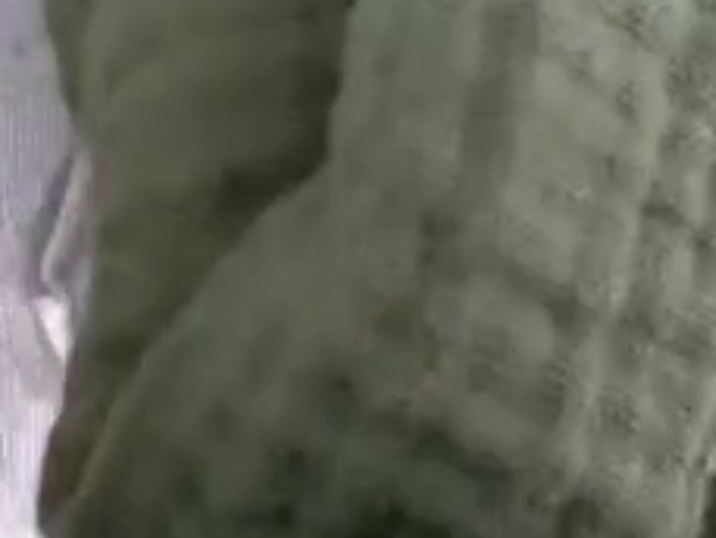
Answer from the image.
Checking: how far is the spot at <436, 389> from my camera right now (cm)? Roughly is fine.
7

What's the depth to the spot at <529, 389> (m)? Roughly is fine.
0.07

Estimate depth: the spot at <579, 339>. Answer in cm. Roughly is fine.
7

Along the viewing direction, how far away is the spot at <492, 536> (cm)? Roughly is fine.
7

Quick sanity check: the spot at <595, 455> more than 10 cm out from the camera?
no

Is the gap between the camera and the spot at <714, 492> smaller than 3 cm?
no

